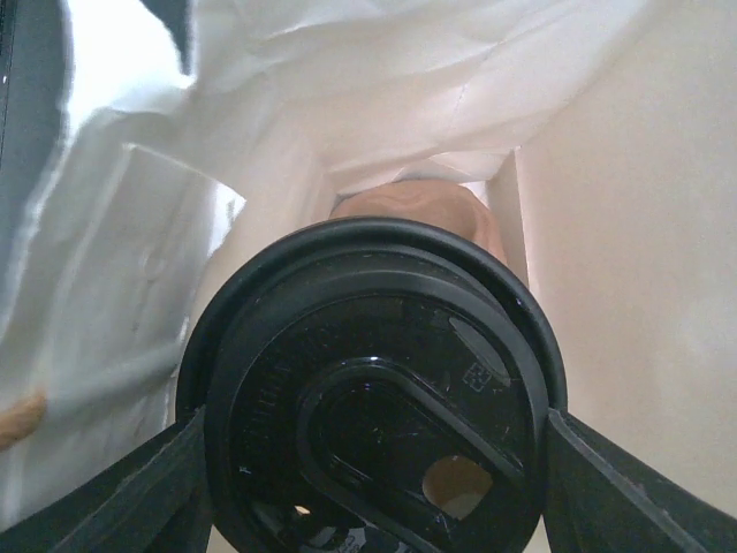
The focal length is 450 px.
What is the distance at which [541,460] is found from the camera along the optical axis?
0.09 meters

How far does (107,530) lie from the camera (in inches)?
2.43

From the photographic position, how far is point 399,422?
92mm

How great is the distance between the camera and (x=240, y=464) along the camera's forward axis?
0.299 feet

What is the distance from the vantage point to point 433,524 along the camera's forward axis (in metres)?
0.09

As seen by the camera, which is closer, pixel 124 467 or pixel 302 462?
pixel 124 467

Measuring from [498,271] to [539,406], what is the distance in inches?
1.17

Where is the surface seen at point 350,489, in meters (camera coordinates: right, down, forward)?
(-0.003, 0.043, 0.091)

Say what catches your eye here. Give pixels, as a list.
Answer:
- paper bag (127,288)

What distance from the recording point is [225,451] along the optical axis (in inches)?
3.51

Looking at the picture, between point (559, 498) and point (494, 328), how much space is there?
3.6cm

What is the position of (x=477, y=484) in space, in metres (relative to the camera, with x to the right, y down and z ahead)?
(0.024, 0.043, 0.093)

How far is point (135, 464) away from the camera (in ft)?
0.23

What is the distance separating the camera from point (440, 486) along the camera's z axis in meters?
0.09

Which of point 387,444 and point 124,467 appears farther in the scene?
point 387,444

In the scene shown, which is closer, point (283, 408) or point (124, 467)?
point (124, 467)

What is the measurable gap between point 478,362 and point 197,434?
58 mm

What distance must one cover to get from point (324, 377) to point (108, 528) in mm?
42
